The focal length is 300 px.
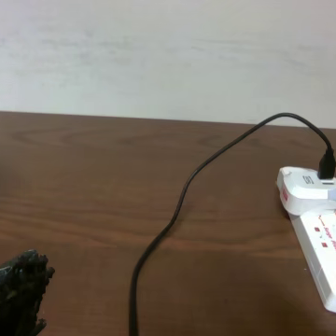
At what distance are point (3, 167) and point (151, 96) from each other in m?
0.29

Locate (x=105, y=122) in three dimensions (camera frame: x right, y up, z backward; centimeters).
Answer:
(-12.1, 9.0, -60.8)

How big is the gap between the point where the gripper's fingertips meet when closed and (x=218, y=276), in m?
0.21

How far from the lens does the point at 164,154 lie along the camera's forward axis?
500 millimetres

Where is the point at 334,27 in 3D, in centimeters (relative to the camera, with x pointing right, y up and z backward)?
(29.4, 24.7, -50.8)

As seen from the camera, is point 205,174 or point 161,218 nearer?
point 161,218

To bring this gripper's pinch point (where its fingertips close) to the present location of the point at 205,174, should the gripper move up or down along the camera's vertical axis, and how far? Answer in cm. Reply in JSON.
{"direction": "up", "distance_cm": 2.5}

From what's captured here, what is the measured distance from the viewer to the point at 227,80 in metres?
0.57

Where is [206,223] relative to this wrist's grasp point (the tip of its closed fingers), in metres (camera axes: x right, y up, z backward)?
(0.040, -0.031, -0.262)

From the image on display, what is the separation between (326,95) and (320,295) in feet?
1.42

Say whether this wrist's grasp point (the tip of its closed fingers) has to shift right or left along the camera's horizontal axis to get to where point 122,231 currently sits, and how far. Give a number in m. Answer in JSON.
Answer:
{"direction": "left", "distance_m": 0.057}

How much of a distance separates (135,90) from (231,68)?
7.58 inches

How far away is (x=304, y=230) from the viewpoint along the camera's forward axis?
1.033 ft

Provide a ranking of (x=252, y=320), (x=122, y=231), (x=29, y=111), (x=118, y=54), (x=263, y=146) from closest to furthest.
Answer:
1. (x=252, y=320)
2. (x=122, y=231)
3. (x=263, y=146)
4. (x=118, y=54)
5. (x=29, y=111)

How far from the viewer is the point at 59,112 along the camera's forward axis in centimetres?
63.9

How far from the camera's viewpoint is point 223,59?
555mm

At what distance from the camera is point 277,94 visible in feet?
1.90

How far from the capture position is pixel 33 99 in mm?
630

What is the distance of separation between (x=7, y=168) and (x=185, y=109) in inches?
13.06

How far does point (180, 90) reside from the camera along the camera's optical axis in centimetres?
59.3

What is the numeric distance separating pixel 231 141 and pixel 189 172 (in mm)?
135

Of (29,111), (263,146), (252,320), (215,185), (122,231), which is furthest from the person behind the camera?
(29,111)

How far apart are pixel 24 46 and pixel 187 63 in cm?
30.6

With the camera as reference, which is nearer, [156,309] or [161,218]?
[156,309]

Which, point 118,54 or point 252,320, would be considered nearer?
point 252,320

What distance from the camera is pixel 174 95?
23.58 inches

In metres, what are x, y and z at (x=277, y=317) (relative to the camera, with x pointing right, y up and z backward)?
(0.094, -0.129, -0.253)
